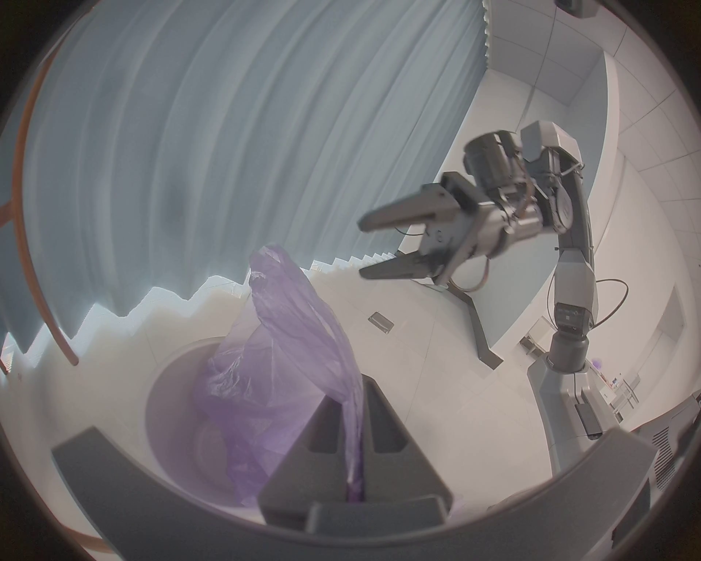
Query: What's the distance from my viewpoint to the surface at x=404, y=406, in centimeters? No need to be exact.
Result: 52
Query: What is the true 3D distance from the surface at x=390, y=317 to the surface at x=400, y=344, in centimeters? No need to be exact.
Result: 18
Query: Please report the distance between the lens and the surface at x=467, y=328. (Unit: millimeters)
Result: 1277
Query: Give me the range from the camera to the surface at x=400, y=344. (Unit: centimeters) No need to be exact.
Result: 80
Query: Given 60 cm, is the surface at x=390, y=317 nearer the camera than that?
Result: no
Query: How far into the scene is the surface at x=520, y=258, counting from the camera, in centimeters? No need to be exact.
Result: 119
